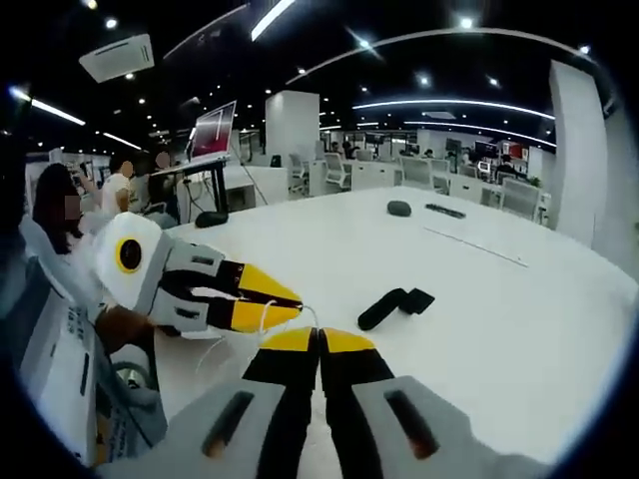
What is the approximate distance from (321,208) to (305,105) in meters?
4.532

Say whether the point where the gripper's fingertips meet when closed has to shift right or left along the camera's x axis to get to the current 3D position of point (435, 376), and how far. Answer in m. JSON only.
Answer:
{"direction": "right", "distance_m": 0.098}

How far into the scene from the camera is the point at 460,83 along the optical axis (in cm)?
251.7

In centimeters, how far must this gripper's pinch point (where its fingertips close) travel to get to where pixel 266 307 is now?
5.2

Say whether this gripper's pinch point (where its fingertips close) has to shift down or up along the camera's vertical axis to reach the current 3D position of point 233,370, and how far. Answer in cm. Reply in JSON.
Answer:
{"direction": "down", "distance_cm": 6.8}

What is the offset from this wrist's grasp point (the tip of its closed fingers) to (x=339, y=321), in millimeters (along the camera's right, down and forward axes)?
(13, 39, 96)

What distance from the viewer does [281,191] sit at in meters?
2.163

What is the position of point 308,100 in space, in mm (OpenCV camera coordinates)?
(-229, -3168, 4117)

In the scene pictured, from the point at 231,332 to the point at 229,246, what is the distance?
0.236 meters

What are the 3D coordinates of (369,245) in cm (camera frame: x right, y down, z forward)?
(10.2, 1.6, 40.6)

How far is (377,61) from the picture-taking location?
267.0 centimetres

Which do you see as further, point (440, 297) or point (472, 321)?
point (440, 297)

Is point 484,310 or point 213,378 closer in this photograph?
point 213,378

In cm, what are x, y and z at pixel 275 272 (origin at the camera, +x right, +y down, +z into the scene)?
(-6.6, 5.4, 31.9)

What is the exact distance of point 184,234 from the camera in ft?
1.566

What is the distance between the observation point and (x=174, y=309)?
0.129 metres

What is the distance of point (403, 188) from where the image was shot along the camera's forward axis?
1072 millimetres

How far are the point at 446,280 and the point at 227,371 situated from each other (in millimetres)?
320

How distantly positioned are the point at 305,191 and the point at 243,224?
12.222ft

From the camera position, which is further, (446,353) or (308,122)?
(308,122)

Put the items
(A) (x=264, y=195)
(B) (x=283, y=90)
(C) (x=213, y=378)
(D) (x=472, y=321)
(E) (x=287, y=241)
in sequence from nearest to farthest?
(C) (x=213, y=378), (D) (x=472, y=321), (E) (x=287, y=241), (A) (x=264, y=195), (B) (x=283, y=90)

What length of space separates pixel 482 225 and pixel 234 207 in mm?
2207

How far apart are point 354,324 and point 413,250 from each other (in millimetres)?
233

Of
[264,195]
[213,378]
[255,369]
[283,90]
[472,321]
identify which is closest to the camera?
[255,369]

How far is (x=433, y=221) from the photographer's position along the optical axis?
553mm

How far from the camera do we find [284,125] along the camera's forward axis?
4.015 metres

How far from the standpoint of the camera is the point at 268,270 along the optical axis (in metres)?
0.323
